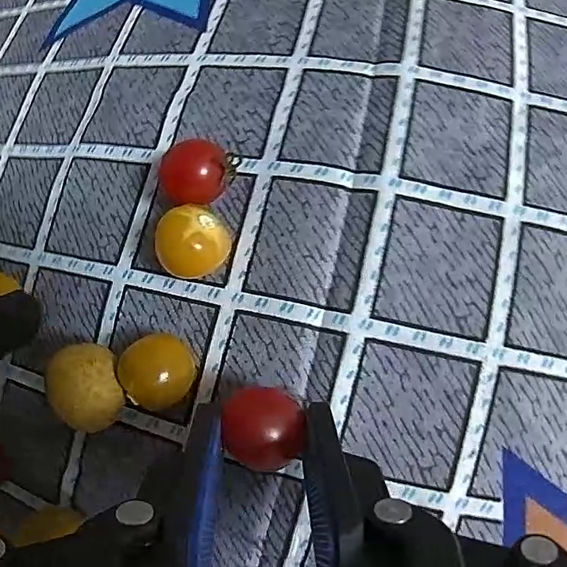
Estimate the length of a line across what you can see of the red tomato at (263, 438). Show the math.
True size ≈ 2.1 cm
Opposite edges: (263, 386), (263, 471)
Size in the image = 471 - 386 = 85 px
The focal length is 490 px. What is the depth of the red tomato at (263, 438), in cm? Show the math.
Depth = focal length × true size / size in the image = 490 × 2.1 / 85 = 12.1 cm
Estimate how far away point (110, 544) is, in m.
0.07
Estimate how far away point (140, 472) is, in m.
0.14
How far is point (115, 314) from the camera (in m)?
0.16
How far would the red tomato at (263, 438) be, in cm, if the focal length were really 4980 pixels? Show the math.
Depth = focal length × true size / size in the image = 4980 × 2.1 / 85 = 123.0 cm
